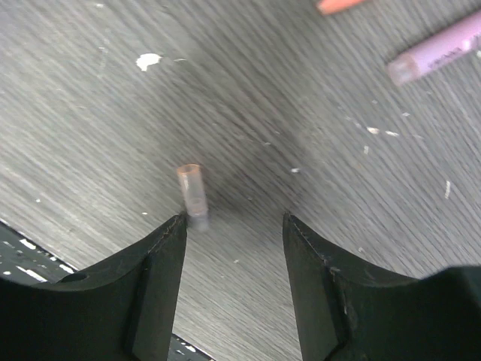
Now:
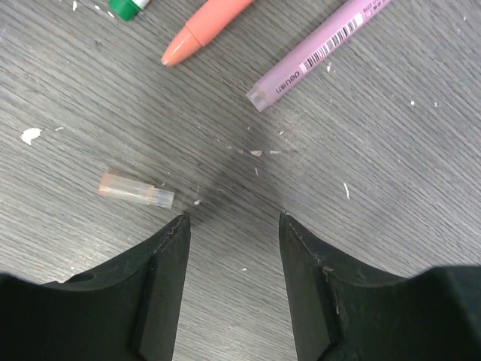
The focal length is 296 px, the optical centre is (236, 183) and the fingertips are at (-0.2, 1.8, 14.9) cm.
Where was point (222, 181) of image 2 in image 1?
[328, 153]
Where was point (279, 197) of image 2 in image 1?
[378, 182]
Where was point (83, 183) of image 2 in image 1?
[185, 125]
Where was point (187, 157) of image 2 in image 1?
[302, 120]
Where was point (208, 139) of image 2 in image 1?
[329, 105]
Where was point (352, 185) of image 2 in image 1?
[455, 185]
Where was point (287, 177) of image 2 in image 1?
[394, 162]
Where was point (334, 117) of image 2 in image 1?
[464, 109]
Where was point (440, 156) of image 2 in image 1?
out of view
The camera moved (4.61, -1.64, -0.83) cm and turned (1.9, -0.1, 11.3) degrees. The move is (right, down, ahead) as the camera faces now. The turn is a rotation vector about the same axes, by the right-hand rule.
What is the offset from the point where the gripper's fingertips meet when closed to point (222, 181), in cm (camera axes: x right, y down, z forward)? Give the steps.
Match in image 1: (328, 153)
Lens distortion: small
Without the rotation = (328, 153) rotated by (-1.9, 0.1, -11.3) degrees = (322, 145)
Disparity in x = 322 - 222 = 100 px
Pixels from centre = 322 - 236 = 86 px
Depth = (focal length * move right - pixels from centre * move ahead) / disparity = (296 * 4.61 - 86 * (-0.83)) / 100 = (1364.56 - (-71.38)) / 100 = 1435.94 / 100 = 14.4 cm
Right of the camera = (x - centre x) * depth / focal length = (222 - 236) * 14.4 / 296 = -0.7 cm
Down from the camera = (y - centre y) * depth / focal length = (181 - 183) * 14.4 / 296 = -0.1 cm
From the fingertips = (right, down, depth) - fingertips = (-0.7, -0.1, 14.4) - (-0.2, 1.8, 14.9) = (-0.5, -1.9, -0.5) cm
Between the fingers? maybe
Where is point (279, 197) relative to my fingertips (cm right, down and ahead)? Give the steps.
Match in image 1: (378, 182)
Lens distortion: small
Without the rotation = (378, 182) rotated by (-1.9, 0.1, -11.3) degrees = (376, 164)
Disparity in x = 376 - 279 = 97 px
Pixels from centre = 376 - 236 = 140 px
Depth = (focal length * move right - pixels from centre * move ahead) / disparity = (296 * 4.61 - 140 * (-0.83)) / 97 = (1364.56 - (-116.2)) / 97 = 1480.76 / 97 = 15.3 cm
Right of the camera = (x - centre x) * depth / focal length = (279 - 236) * 15.3 / 296 = 2.2 cm
Down from the camera = (y - centre y) * depth / focal length = (197 - 183) * 15.3 / 296 = 0.7 cm
From the fingertips = (right, down, depth) - fingertips = (2.2, 0.7, 15.3) - (-0.2, 1.8, 14.9) = (2.4, -1.1, 0.4) cm
Between the fingers? maybe
